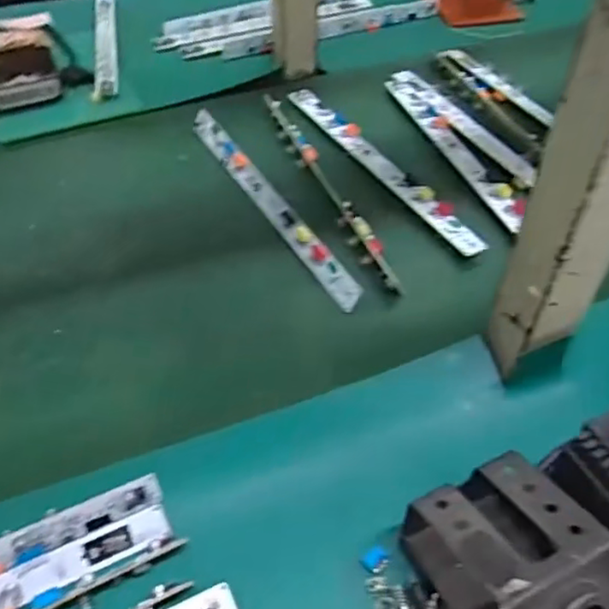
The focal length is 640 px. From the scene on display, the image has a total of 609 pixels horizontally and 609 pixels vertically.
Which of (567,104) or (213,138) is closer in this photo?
(567,104)

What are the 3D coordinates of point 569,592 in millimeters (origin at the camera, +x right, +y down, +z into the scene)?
(117, 127, 283)

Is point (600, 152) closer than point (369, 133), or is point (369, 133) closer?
point (600, 152)

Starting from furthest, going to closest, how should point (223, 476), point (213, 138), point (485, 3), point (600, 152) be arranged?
point (485, 3) > point (213, 138) > point (223, 476) > point (600, 152)

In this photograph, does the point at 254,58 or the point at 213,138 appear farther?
the point at 254,58

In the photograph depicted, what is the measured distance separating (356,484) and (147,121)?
1.470 ft

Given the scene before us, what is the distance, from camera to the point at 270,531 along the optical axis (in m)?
0.365

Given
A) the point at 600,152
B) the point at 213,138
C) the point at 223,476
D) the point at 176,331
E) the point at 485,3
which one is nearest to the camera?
the point at 600,152

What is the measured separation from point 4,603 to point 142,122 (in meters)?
0.473

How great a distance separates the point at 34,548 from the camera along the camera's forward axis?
1.147 feet

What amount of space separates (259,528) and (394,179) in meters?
0.341

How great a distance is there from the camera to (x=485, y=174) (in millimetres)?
579

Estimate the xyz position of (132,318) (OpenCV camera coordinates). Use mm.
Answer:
(-127, 10, 471)

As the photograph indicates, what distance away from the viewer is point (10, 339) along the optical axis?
0.455 metres

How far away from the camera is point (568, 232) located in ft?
1.100

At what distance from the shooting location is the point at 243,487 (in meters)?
0.380

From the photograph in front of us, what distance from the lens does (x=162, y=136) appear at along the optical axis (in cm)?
64.3

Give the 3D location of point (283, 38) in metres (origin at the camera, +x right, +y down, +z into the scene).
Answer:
(-0.023, -0.288, 0.694)

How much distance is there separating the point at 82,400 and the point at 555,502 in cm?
29.6

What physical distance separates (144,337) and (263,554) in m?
0.180

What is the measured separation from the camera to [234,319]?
1.556 feet

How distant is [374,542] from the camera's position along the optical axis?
14.28 inches

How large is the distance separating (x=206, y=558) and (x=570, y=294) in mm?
256
